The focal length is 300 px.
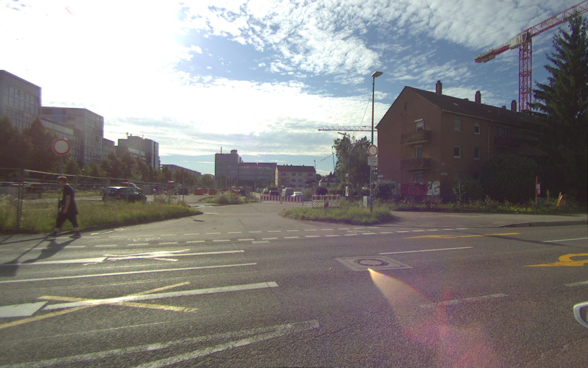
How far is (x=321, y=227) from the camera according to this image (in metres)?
12.1

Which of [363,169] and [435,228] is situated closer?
[435,228]

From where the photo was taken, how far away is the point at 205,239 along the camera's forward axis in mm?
8888

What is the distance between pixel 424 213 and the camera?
17611 mm

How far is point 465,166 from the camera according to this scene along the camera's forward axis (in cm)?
3308

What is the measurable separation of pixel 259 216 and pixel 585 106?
3267 cm

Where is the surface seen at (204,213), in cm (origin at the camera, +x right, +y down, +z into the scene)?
(-580, 168, 1909)

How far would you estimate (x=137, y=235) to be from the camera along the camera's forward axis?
31.5 ft

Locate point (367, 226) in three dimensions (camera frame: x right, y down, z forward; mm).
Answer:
(2937, 1596, 12531)

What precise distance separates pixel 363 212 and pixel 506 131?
3242cm

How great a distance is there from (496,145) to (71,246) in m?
41.1

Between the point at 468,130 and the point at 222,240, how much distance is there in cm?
3310

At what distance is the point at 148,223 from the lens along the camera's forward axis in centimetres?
1293

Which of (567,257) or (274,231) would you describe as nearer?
(567,257)

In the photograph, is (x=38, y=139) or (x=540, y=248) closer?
(x=540, y=248)

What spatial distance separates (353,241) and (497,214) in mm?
12035

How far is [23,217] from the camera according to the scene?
32.1ft

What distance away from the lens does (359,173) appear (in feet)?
194

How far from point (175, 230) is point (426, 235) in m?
8.67

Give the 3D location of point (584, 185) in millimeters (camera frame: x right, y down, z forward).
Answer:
(27199, -15, 28467)

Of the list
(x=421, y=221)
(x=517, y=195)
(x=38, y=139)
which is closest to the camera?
(x=421, y=221)

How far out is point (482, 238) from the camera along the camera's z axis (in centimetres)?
947

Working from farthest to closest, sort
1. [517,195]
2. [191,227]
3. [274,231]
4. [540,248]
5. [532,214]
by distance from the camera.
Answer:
[517,195], [532,214], [191,227], [274,231], [540,248]
